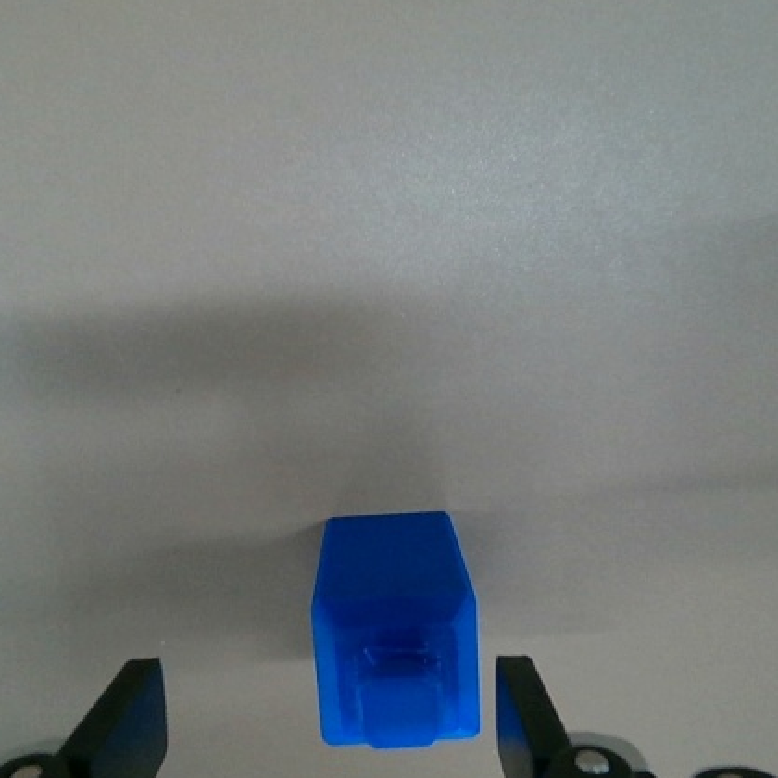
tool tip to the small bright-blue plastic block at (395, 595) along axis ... 4 centimetres
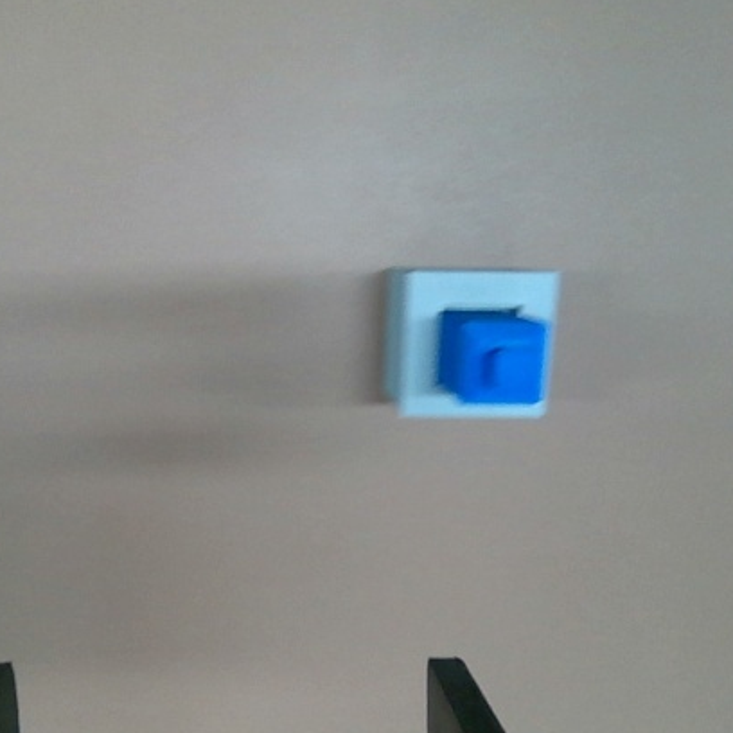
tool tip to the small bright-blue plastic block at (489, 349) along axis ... 24 centimetres
